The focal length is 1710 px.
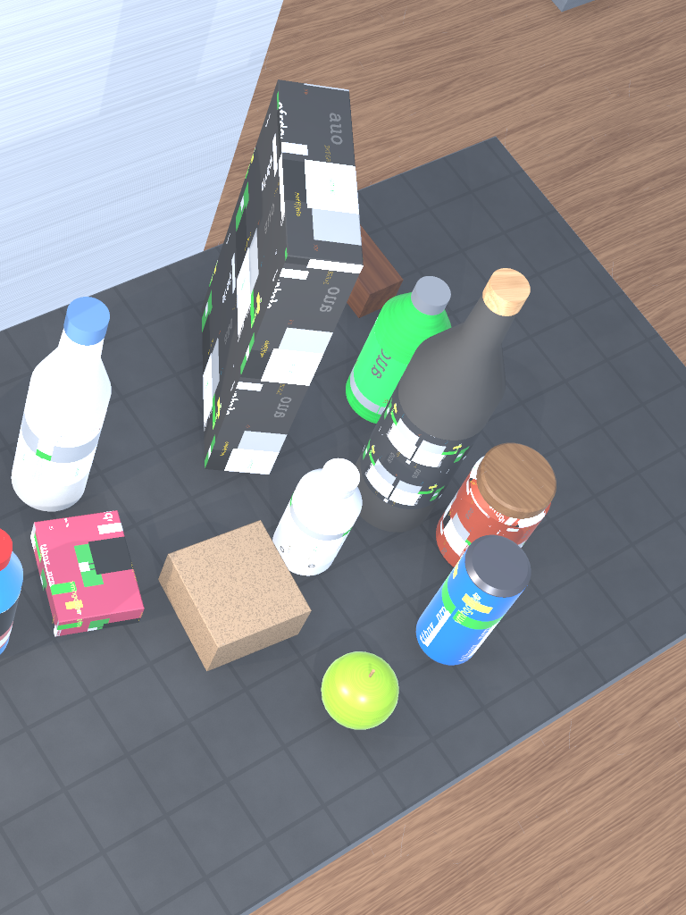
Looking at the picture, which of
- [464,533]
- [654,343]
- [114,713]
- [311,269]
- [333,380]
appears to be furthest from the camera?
[654,343]

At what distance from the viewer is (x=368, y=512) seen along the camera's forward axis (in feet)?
4.693

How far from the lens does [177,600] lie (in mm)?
1337

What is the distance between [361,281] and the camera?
4.999 ft

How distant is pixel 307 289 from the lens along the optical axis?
1.218 m

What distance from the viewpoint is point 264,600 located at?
4.345 ft

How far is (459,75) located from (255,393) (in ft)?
6.262

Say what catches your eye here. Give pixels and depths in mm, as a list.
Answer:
- box [87, 573]: 1317 mm

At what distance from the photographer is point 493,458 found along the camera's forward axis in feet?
4.476

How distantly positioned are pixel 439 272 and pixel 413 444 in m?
0.318

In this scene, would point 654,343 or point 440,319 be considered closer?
point 440,319

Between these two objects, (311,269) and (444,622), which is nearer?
(311,269)

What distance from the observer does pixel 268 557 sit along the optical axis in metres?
1.345

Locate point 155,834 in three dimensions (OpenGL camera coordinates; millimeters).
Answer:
(-137, -276, -1253)

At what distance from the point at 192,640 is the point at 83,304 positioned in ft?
0.965

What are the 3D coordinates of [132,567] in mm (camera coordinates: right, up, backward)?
(-164, -86, -1330)

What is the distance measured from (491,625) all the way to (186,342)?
376mm

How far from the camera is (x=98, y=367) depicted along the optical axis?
123.8 centimetres
